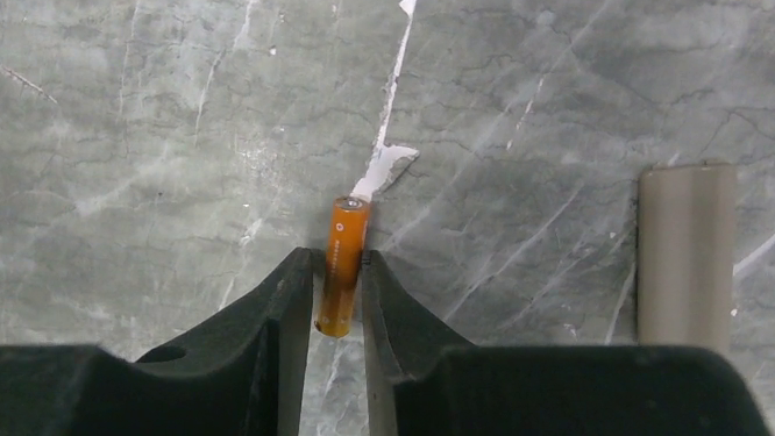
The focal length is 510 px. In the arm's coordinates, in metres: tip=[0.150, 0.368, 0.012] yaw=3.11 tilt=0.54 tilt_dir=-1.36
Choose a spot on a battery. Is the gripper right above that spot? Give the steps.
Battery: at (349, 216)
Going straight down, the gripper lands at: (334, 257)
Error right in the picture ~ 0.005 m
Error up in the picture ~ 0.014 m
Picture right, in the arm's axes = (cos(yaw), sin(yaw)) = (cos(3.11), sin(3.11)) = (-1.000, 0.032)
Picture up, in the arm's axes = (-sin(yaw), cos(yaw)) = (-0.032, -1.000)
Move = error right * picture right + error up * picture up = 0.005 * (-1.000, 0.032) + 0.014 * (-0.032, -1.000) = (-0.005, -0.014) m
New position = tip + move = (0.150, 0.368) + (-0.005, -0.014) = (0.145, 0.354) m
Distance to move = sqrt((-0.005)**2 + (-0.014)**2) = 0.015 m
Lined up (within 0.02 m)? 0.015 < 0.02, so yes
